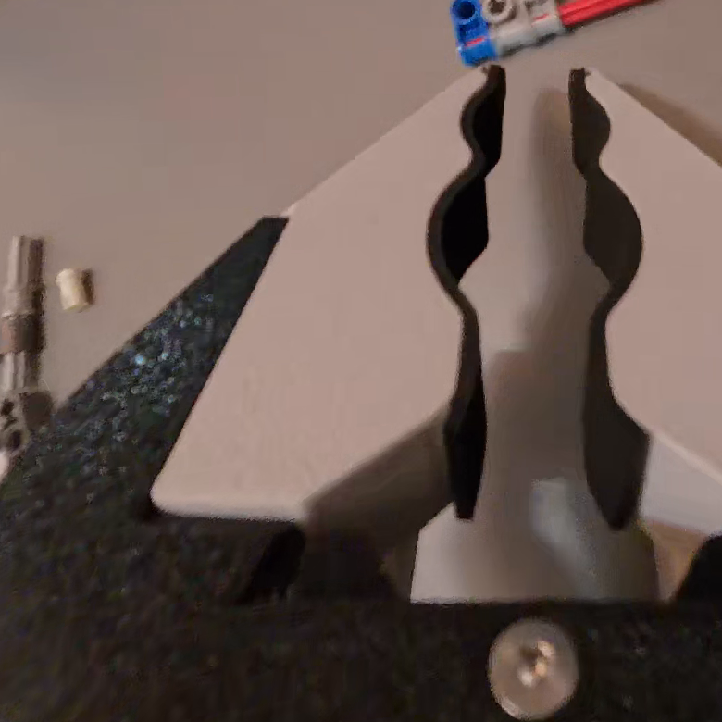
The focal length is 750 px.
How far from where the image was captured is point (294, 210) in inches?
3.99

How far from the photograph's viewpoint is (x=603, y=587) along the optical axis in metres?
0.145

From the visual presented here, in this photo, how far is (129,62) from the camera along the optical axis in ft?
0.705

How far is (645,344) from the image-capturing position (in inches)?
3.02

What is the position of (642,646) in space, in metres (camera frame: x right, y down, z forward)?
(0.020, 0.019, 0.055)

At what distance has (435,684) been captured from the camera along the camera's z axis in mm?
57

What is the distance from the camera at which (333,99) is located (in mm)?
180

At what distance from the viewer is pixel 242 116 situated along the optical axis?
0.194 metres

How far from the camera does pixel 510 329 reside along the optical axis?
156 millimetres

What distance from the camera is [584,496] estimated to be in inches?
5.80
